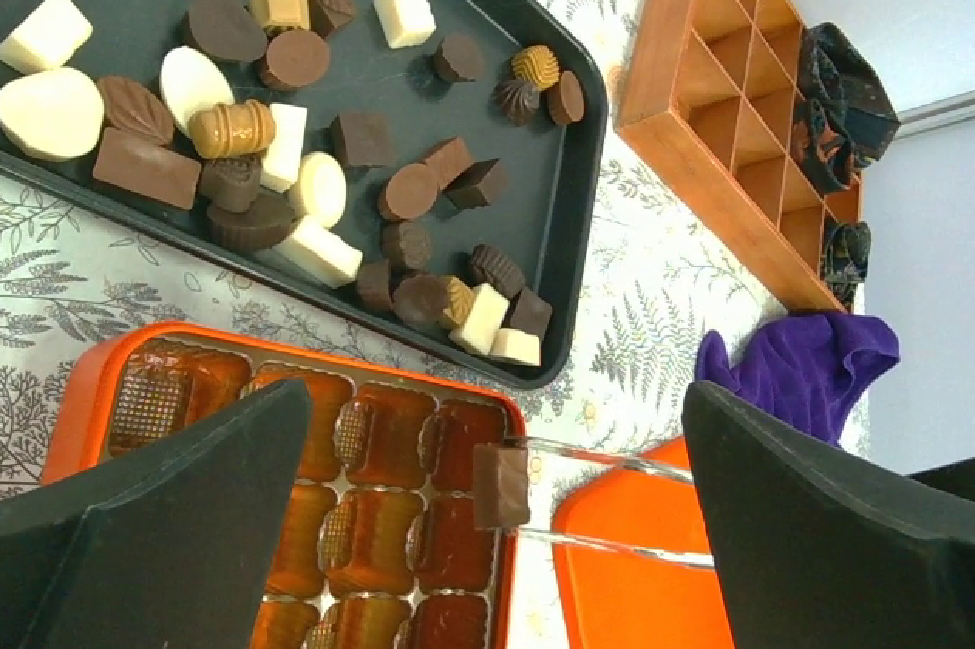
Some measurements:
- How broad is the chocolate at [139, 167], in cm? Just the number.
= 2.0
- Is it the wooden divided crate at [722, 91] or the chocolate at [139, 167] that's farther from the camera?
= wooden divided crate
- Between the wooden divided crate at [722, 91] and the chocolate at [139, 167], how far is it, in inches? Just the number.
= 17.9
